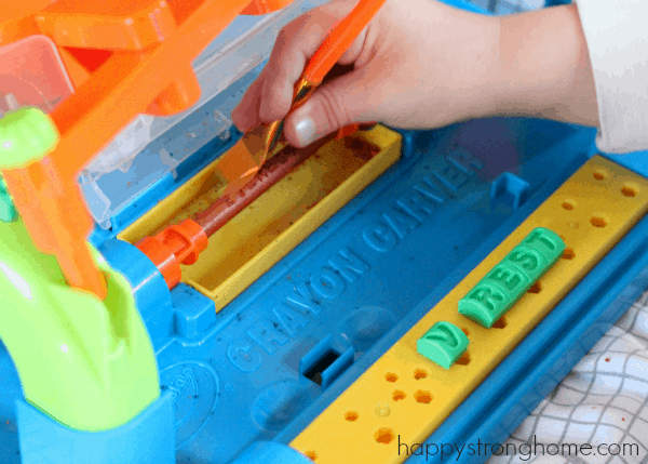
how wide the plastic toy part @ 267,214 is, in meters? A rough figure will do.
0.05
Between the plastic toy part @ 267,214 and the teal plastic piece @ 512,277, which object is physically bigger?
plastic toy part
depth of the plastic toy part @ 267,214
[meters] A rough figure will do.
0.50
